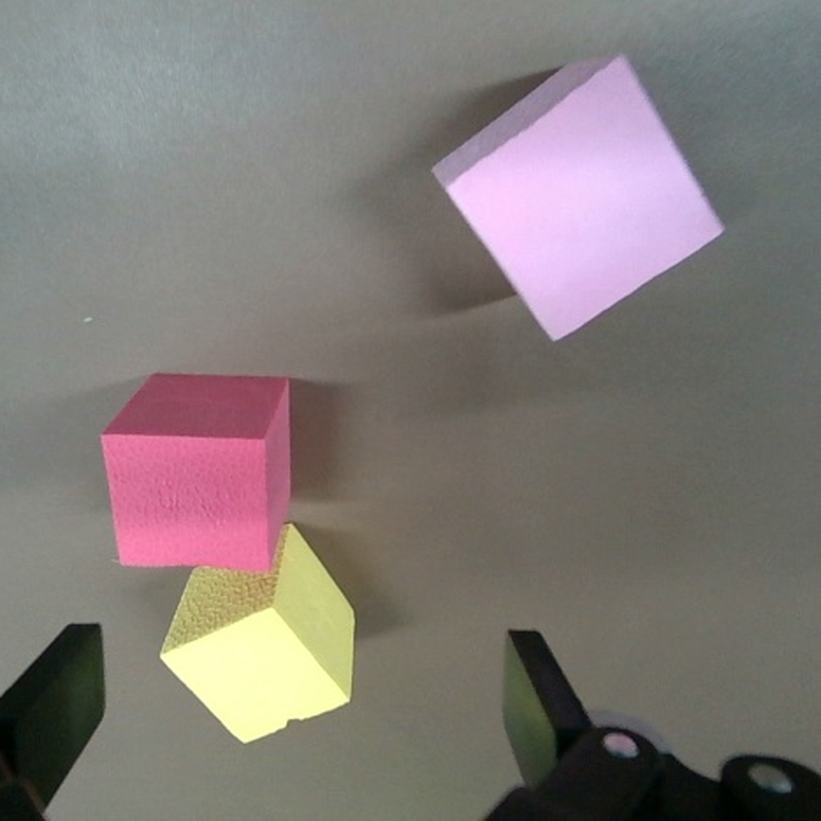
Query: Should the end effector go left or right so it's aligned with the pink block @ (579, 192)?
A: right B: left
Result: A: right
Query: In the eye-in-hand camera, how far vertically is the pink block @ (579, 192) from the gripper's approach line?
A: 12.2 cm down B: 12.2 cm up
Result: B: 12.2 cm up
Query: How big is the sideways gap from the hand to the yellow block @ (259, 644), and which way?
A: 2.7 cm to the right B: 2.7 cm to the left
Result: B: 2.7 cm to the left
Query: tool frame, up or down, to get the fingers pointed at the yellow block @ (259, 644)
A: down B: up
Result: A: down
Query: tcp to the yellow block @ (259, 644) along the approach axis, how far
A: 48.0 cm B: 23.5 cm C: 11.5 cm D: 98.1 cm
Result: C: 11.5 cm
